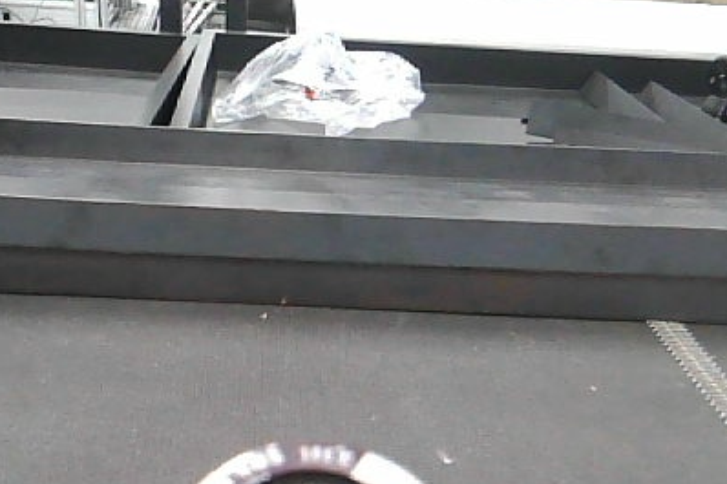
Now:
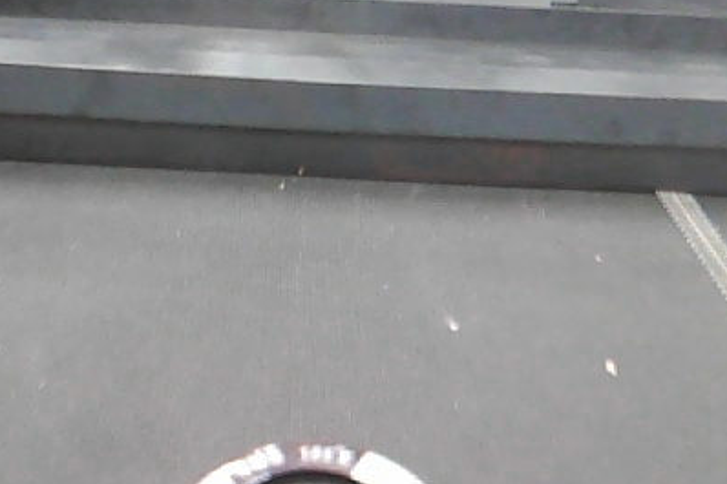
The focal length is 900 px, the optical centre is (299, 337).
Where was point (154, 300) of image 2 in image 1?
[128, 434]
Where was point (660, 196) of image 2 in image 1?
[650, 325]
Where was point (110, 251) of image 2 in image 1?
[83, 383]
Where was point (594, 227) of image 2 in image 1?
[587, 356]
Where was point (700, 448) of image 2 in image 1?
out of view
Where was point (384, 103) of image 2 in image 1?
[368, 233]
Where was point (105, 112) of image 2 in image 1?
[83, 243]
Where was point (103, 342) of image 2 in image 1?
[70, 480]
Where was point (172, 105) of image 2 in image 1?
[153, 236]
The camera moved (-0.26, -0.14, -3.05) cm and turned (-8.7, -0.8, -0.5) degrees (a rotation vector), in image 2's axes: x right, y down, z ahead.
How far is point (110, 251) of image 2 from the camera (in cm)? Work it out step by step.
Match in image 1: (83, 383)
Lens distortion: small
Without the rotation = (83, 383) rotated by (8.7, 0.8, 0.5) degrees = (96, 244)
Parallax in x = 96 - 110 = -14 px
Pixels from centre = 96 - 299 = -203 px
Depth = (focal length * move right - pixels from centre * move ahead) / parallax = (900 * (-0.26) - (-203) * (-3.05)) / (-14) = (-234 - 619.15) / (-14) = -853.15 / (-14) = 60.9 cm
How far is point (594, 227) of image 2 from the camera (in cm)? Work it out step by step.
Match in image 1: (587, 356)
Lens distortion: small
Without the rotation = (587, 356) rotated by (8.7, 0.8, 0.5) degrees = (604, 221)
Parallax in x = 604 - 594 = 10 px
Pixels from centre = 604 - 299 = 305 px
Depth = (focal length * move right - pixels from centre * move ahead) / parallax = (900 * (-0.26) - 305 * (-3.05)) / 10 = (-234 - (-930.25)) / 10 = 696.25 / 10 = 69.6 cm
